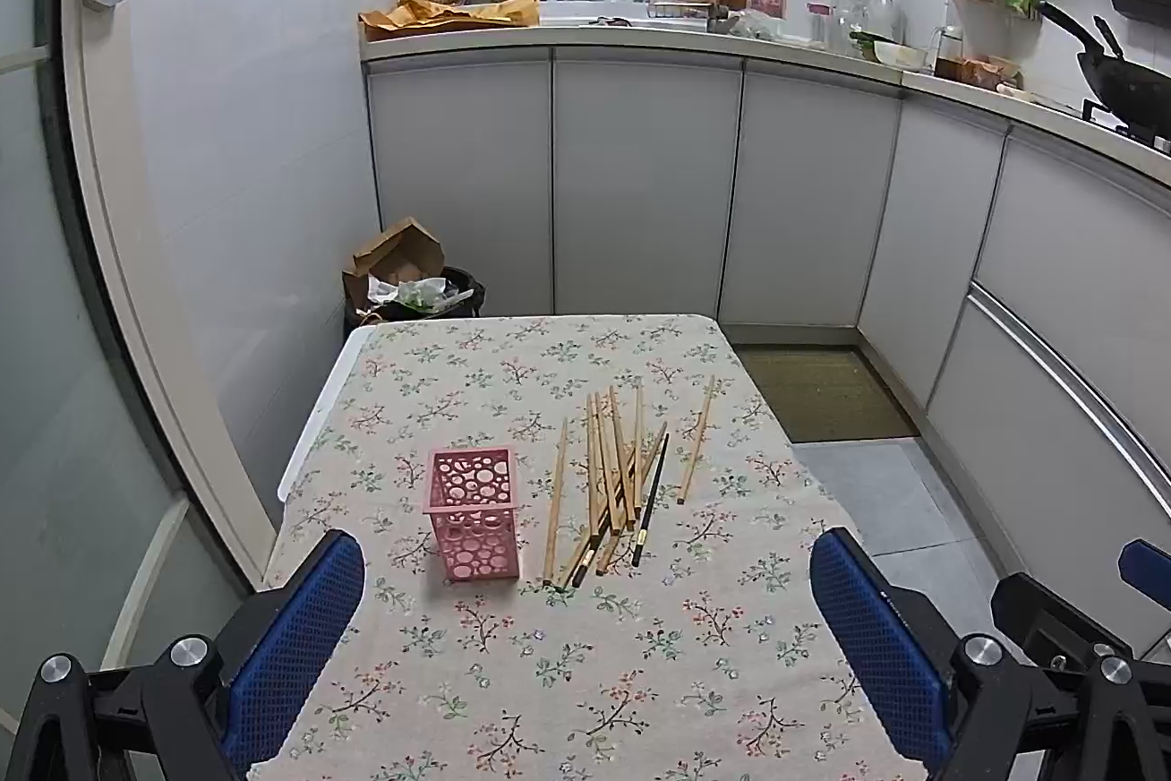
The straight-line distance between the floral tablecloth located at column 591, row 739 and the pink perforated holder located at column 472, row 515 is 20.3 centimetres.
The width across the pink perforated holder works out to 7.0 centimetres.
